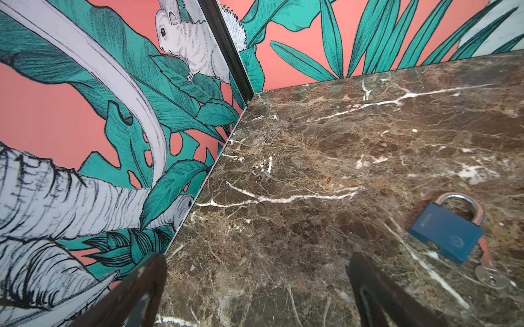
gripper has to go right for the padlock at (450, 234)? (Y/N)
Y
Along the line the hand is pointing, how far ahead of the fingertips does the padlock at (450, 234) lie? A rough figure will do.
About 3 in along the axis.
